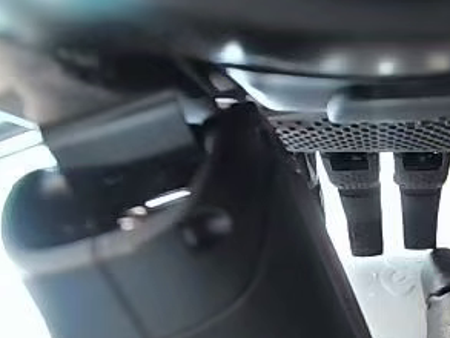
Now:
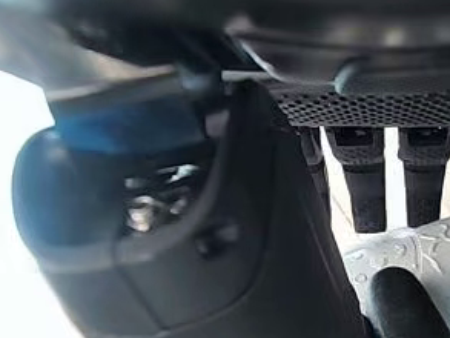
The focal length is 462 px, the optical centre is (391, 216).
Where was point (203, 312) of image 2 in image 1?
on the gripper
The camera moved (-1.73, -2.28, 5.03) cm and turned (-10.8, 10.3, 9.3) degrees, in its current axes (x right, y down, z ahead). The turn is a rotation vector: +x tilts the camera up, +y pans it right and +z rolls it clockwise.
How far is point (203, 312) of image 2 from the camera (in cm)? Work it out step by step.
Same point in image 1: it moves with the camera, so can't triangulate
Depth ≈ 5.5 cm
